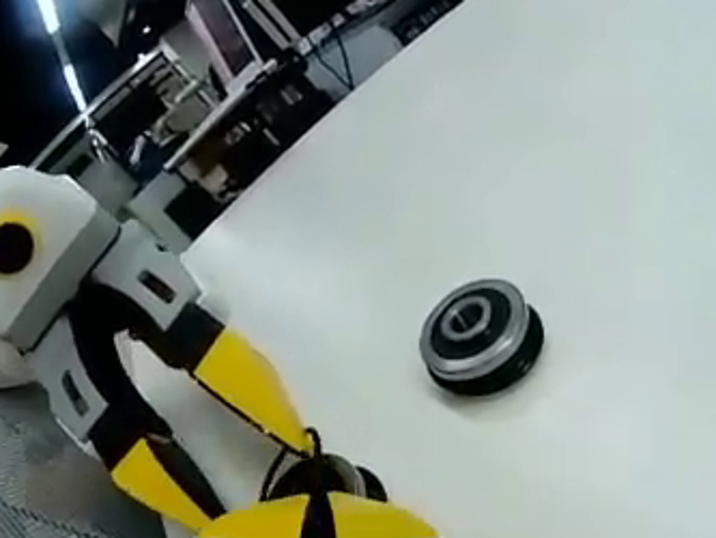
Seen from the camera, of pixel (448, 183) and pixel (173, 24) the further one is pixel (173, 24).
From the lens, pixel (381, 9) is about 1912 millimeters away.
For pixel (345, 446) versus pixel (394, 493), the deeper object is pixel (345, 446).
From the viewpoint of this photo, pixel (611, 334) is 134 millimeters away.
The camera sees pixel (585, 224) at a depth of 177 millimeters.
